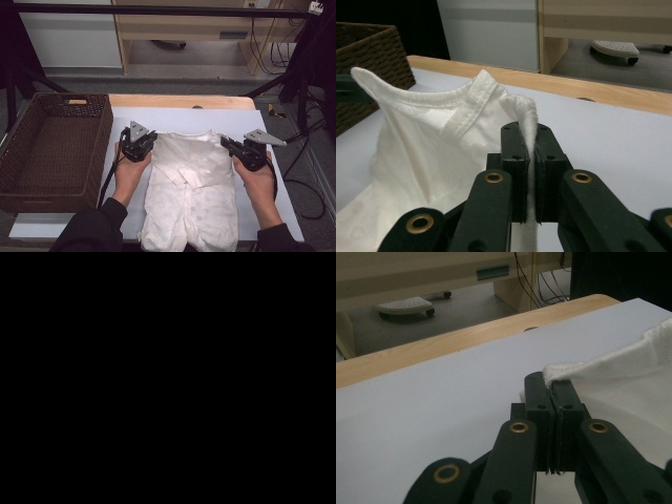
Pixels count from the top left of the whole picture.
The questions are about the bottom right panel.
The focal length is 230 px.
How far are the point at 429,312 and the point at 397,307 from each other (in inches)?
8.47

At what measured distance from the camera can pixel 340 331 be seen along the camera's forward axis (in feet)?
4.233

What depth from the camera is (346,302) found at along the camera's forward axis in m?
1.139

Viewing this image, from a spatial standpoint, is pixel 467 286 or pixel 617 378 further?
pixel 467 286

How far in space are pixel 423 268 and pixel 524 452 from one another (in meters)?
1.334

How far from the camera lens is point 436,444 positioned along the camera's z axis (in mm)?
223

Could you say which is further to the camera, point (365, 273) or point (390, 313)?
point (390, 313)

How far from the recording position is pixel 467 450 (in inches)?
8.52

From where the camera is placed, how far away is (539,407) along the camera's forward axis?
0.083 metres

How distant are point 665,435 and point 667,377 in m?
0.053

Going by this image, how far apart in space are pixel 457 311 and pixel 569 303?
4.676 feet

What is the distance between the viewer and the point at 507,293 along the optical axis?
1789 mm

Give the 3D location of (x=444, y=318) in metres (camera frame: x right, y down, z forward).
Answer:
(-0.431, -0.435, 1.701)

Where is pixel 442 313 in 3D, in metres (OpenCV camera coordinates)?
(-0.464, -0.493, 1.769)

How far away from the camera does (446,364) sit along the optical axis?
1.038ft

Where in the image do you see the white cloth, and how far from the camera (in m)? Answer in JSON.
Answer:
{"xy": [666, 382], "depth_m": 0.141}

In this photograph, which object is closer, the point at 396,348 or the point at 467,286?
the point at 396,348

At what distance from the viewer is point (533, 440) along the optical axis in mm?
66
